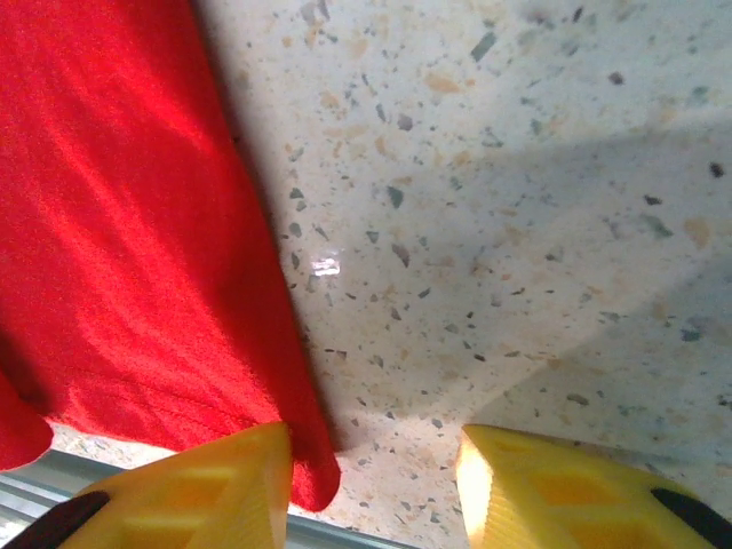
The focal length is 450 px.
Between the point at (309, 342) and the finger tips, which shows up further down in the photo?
the finger tips
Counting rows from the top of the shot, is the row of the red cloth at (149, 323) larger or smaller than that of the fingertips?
smaller
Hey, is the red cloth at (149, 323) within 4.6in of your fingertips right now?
yes
